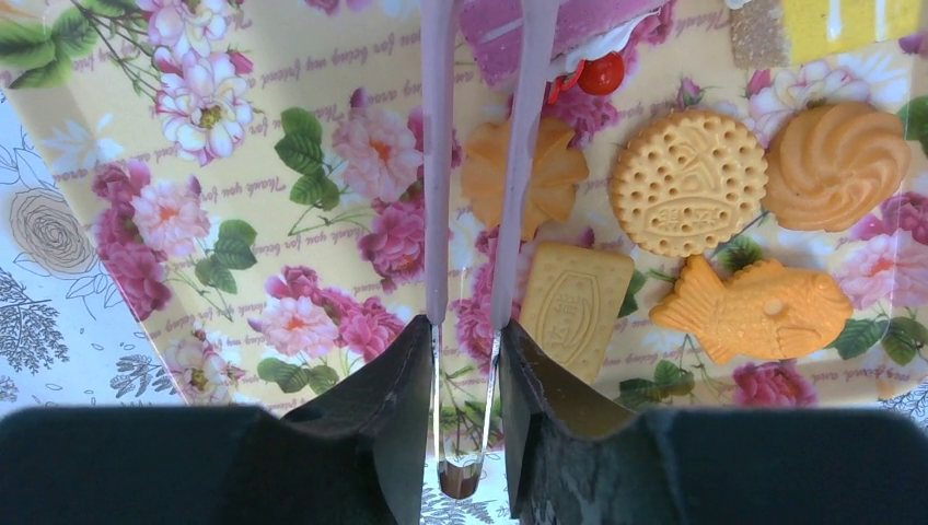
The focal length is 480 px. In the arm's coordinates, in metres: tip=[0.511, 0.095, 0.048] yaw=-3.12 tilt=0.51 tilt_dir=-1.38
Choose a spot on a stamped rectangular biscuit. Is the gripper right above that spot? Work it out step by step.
Stamped rectangular biscuit: pixel (578, 276)
Where the gripper would land: (475, 283)
Offset right in the picture: about 0.037 m
Offset up in the picture: about 0.007 m
Picture right, in the arm's axes = (cos(yaw), sin(yaw)) = (cos(-3.12), sin(-3.12)) = (-1.000, -0.022)
Picture up, in the arm's axes = (-sin(yaw), cos(yaw)) = (0.022, -1.000)
Move = offset right * picture right + offset up * picture up = 0.037 * (-1.000, -0.022) + 0.007 * (0.022, -1.000) = (-0.037, -0.008) m
Target = tip + move = (0.511, 0.095) + (-0.037, -0.008) = (0.474, 0.087) m
Length of the move = sqrt((-0.037)^2 + (-0.008)^2) = 0.038 m
Lined up (within 0.02 m)? 0.038 >= 0.02, so no
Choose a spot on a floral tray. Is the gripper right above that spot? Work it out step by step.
Floral tray: pixel (220, 114)
Where the gripper would land: (475, 283)
Offset right in the picture: about -0.090 m
Offset up in the picture: about 0.063 m
Picture right, in the arm's axes = (cos(yaw), sin(yaw)) = (cos(-3.12), sin(-3.12)) = (-1.000, -0.022)
Picture up, in the arm's axes = (-sin(yaw), cos(yaw)) = (0.022, -1.000)
Move = offset right * picture right + offset up * picture up = -0.090 * (-1.000, -0.022) + 0.063 * (0.022, -1.000) = (0.091, -0.061) m
Target = tip + move = (0.511, 0.095) + (0.091, -0.061) = (0.602, 0.034) m
Length of the move = sqrt(0.091^2 + (-0.061)^2) = 0.110 m
Lined up (within 0.02 m)? 0.110 >= 0.02, so no
